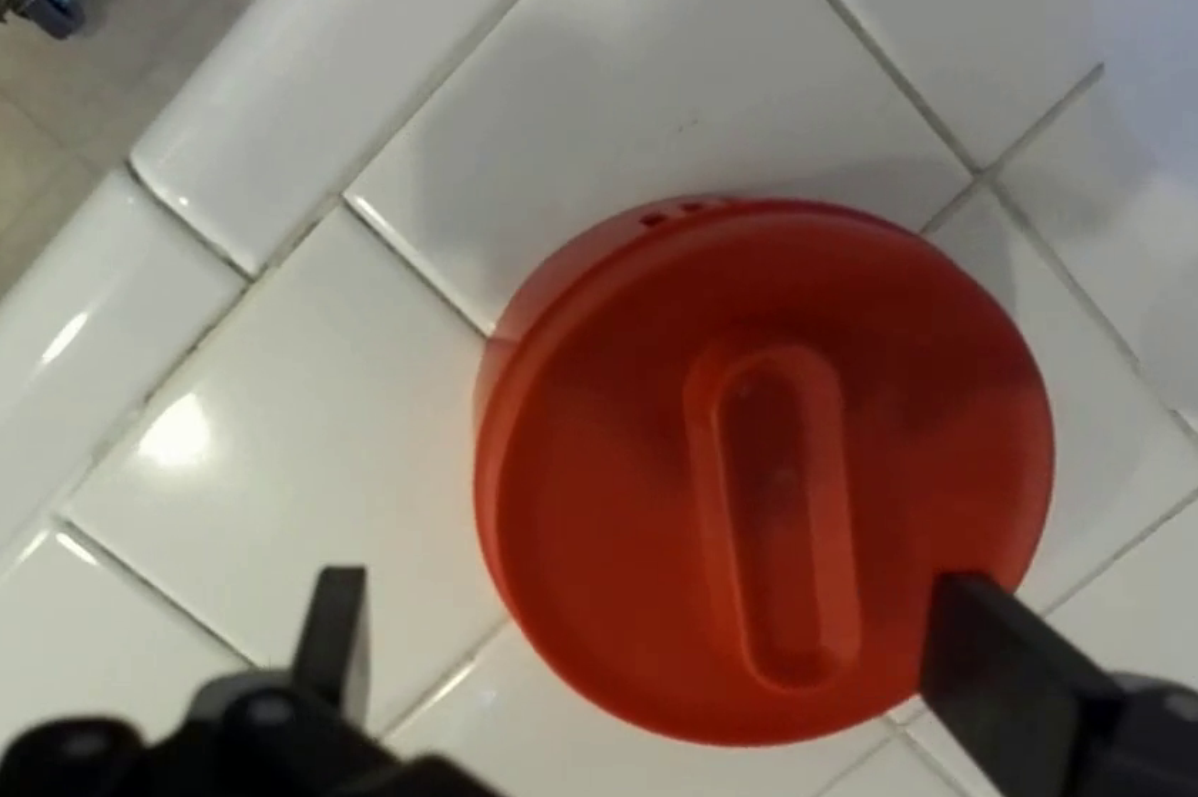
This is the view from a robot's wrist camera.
Measured across, the lid at pixel x=767, y=434 comes to 0.118 m.
In camera coordinates, the lid at pixel x=767, y=434 has a depth of 0.202 m.
